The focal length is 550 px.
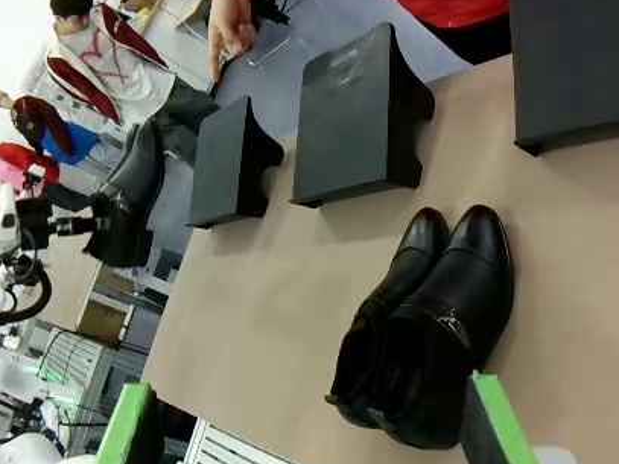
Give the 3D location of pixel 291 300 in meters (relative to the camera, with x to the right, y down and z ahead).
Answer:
(-0.029, 0.108, 0.869)

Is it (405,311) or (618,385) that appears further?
(405,311)

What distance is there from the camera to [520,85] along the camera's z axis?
0.565 meters

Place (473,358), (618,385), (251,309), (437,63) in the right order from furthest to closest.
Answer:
(437,63) → (251,309) → (473,358) → (618,385)

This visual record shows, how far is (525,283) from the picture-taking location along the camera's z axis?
0.549 meters

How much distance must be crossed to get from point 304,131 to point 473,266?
42.2 cm

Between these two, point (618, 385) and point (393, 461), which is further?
point (393, 461)

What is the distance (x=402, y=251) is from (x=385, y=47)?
30.3cm

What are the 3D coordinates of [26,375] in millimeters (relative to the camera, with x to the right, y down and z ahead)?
(-1078, 543, 1866)

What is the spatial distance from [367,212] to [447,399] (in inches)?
14.51

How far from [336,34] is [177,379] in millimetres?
2812

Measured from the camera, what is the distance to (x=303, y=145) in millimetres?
880

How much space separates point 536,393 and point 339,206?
1.545 ft

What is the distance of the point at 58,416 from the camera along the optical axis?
1903mm

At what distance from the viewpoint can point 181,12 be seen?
4.807 metres

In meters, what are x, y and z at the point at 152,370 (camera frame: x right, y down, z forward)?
(-0.345, 0.305, 1.157)

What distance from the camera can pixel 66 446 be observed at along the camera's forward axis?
184.5cm

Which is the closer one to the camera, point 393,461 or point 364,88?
point 393,461

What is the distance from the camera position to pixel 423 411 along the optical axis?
1.619 feet

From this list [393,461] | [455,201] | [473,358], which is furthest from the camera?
[455,201]

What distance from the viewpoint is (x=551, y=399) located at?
18.39 inches

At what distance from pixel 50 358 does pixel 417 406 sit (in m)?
2.444

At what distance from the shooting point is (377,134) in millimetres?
739
